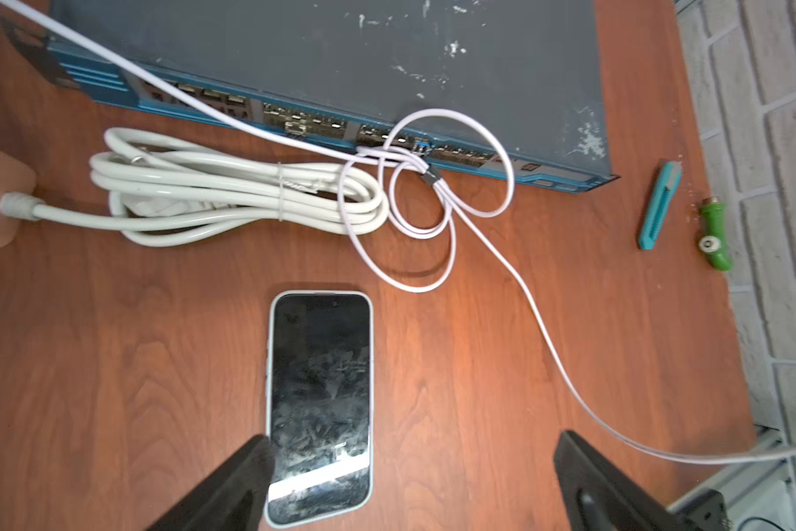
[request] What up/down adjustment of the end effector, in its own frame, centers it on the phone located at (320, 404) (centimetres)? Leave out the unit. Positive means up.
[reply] -8.8
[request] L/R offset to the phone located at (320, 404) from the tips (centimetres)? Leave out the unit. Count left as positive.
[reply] 7.0
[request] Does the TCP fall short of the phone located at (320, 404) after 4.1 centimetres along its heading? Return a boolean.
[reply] true
